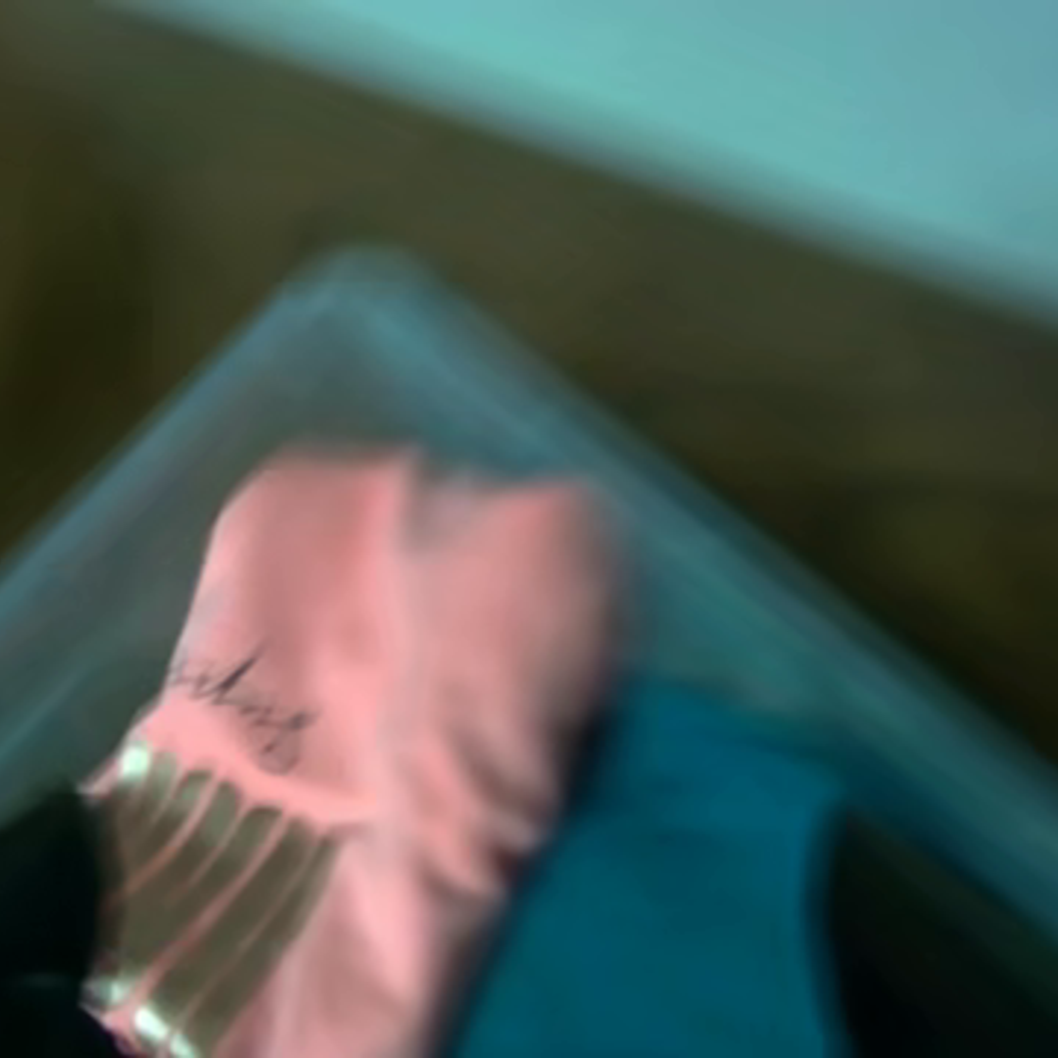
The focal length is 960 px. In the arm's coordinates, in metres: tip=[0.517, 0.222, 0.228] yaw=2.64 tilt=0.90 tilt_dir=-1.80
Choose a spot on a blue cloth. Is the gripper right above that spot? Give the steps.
Blue cloth: pixel (656, 959)
Going straight down, the gripper lands at: (647, 920)
Gap right in the image: about 0.002 m
Gap up in the image: about -0.007 m
Image right, in the arm's axes = (cos(yaw), sin(yaw)) = (cos(2.64), sin(2.64)) = (-0.877, 0.481)
Image up, in the arm's axes = (-sin(yaw), cos(yaw)) = (-0.481, -0.877)
Move = gap right * image right + gap up * image up = 0.002 * (-0.877, 0.481) + (-0.007) * (-0.481, -0.877) = (0.002, 0.007) m
Goal = tip + move = (0.517, 0.222) + (0.002, 0.007) = (0.519, 0.229) m
Length of the move = sqrt(0.002^2 + 0.007^2) = 0.007 m
Lined up (within 0.02 m)? 0.007 < 0.02, so yes
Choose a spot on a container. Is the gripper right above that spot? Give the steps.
Container: pixel (944, 774)
Going straight down, the gripper lands at: (647, 920)
Gap right in the image: about 0.080 m
Gap up in the image: about 0.046 m
Image right, in the arm's axes = (cos(yaw), sin(yaw)) = (cos(2.64), sin(2.64)) = (-0.877, 0.481)
Image up, in the arm's axes = (-sin(yaw), cos(yaw)) = (-0.481, -0.877)
Move = gap right * image right + gap up * image up = 0.080 * (-0.877, 0.481) + 0.046 * (-0.481, -0.877) = (-0.092, -0.002) m
Goal = tip + move = (0.517, 0.222) + (-0.092, -0.002) = (0.425, 0.220) m
Length of the move = sqrt((-0.092)^2 + (-0.002)^2) = 0.092 m
Lined up (within 0.02 m)? 0.092 >= 0.02, so no
